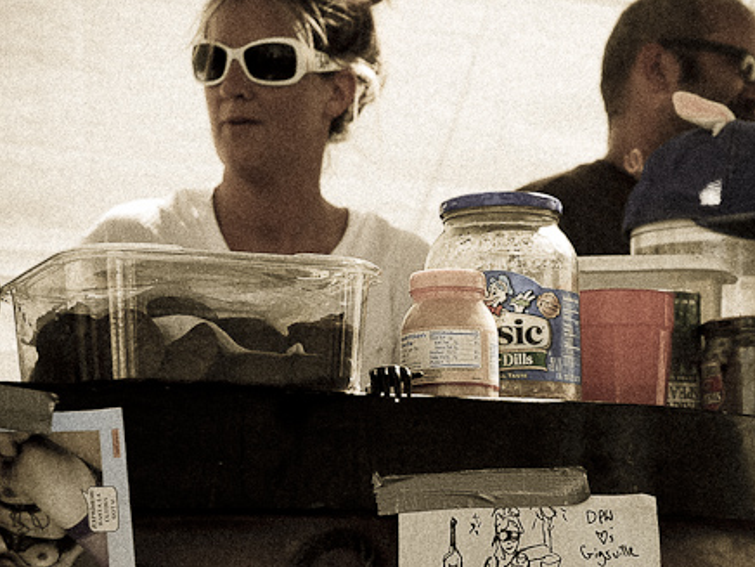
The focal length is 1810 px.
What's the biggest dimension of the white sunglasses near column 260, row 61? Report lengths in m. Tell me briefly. 0.16 meters, roughly.
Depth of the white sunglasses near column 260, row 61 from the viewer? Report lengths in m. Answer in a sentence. I'd say 1.92 meters.
